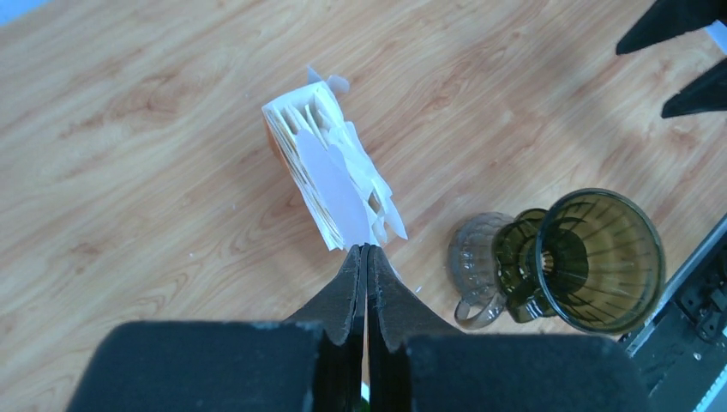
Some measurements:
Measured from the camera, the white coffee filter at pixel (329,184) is twenty-seven centimetres away.
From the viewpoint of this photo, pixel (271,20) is forty-three centimetres away.
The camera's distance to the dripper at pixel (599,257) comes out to thirty-one centimetres.
